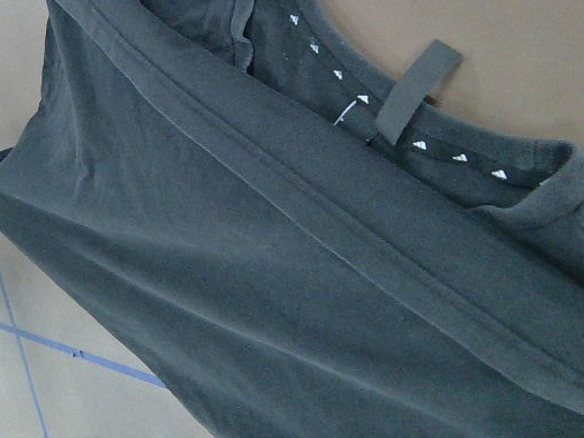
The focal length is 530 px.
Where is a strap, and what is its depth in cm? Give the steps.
Position in the image: (438, 60)
Endpoints: (380, 133), (448, 47)
Apparent size = sqrt((448 - 380)^2 + (133 - 47)^2) = 110 px
Actual size ≈ 5.2 cm
Distance = focal length * actual size / apparent size = 530 * 5.2 / 110 = 25.1 cm
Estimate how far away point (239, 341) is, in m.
0.384
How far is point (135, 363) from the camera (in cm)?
51.8
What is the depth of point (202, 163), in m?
0.361
